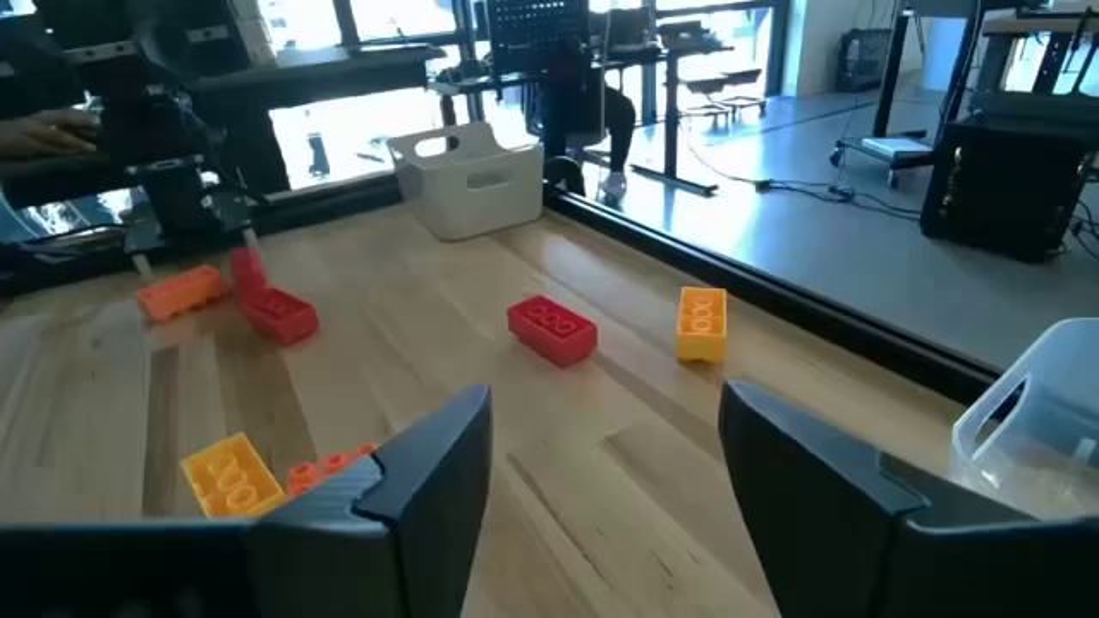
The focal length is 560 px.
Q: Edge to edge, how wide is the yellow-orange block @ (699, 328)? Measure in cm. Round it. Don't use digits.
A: three centimetres
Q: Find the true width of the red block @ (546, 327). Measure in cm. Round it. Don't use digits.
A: four centimetres
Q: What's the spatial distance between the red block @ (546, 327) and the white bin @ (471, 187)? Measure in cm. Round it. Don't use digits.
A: twenty-five centimetres
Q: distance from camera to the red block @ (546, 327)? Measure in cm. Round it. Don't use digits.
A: thirty-eight centimetres
